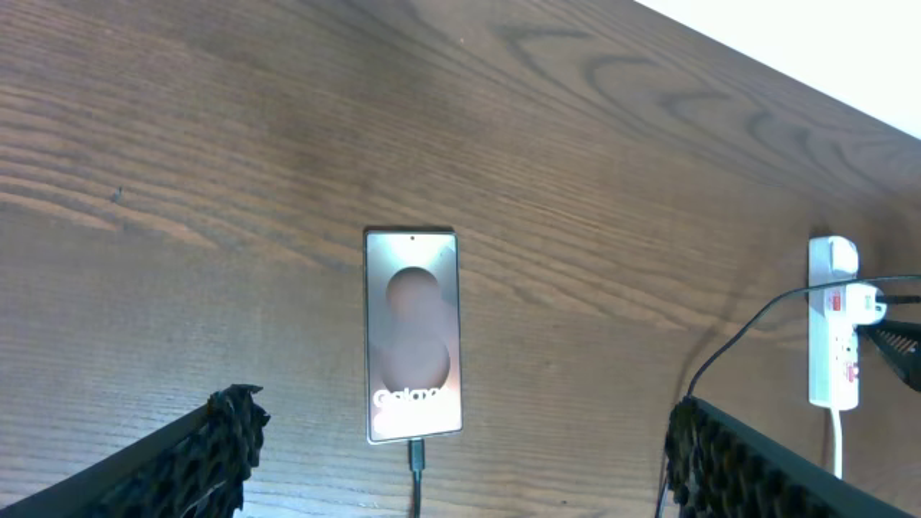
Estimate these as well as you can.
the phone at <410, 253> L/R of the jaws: left
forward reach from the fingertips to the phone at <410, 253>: 270 millimetres
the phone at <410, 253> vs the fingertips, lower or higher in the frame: higher
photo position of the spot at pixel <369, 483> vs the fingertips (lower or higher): lower
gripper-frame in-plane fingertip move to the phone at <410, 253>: 43 millimetres left, 90 millimetres down
